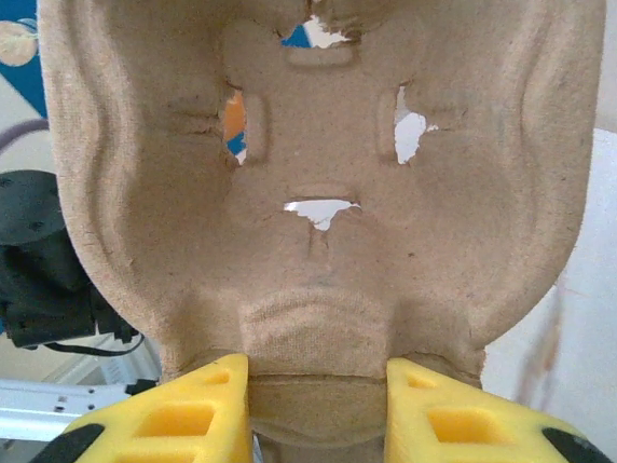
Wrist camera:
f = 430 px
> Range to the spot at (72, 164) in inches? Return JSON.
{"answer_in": 3.3}
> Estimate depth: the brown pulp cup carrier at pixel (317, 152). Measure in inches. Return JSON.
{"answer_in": 4.7}
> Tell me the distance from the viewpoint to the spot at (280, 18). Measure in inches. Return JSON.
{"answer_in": 4.3}
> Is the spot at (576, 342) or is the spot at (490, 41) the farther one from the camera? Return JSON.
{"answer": "spot at (576, 342)"}
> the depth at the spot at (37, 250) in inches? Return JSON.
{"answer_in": 8.8}
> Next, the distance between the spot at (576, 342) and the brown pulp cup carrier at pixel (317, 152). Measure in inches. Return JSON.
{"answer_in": 19.6}
